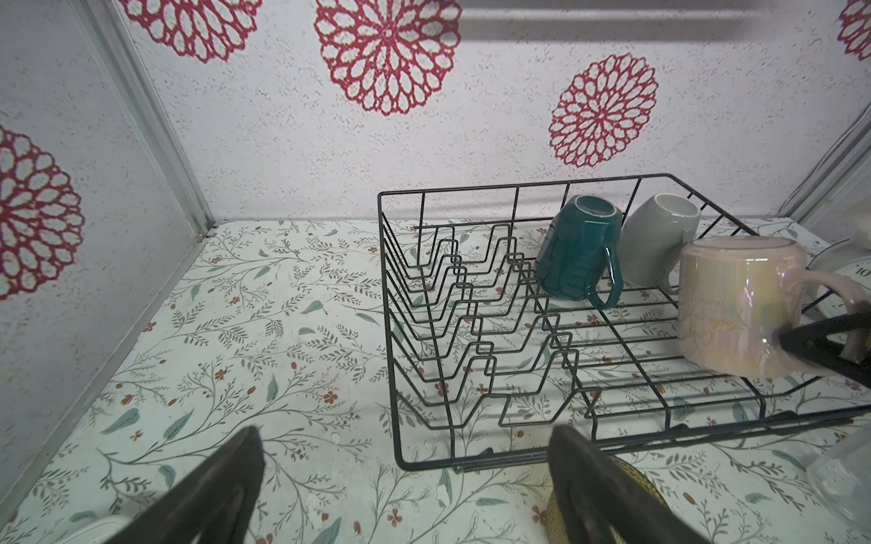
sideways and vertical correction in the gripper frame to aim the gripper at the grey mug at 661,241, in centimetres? 30.8 cm to the right, then 5.4 cm down.
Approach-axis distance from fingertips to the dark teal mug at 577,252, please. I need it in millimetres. 275 mm.
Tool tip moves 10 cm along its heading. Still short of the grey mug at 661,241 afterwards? Yes.
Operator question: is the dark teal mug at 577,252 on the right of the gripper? Yes.
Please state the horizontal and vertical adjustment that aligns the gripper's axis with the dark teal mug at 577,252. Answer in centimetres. 19.7 cm to the right, then 6.1 cm down.
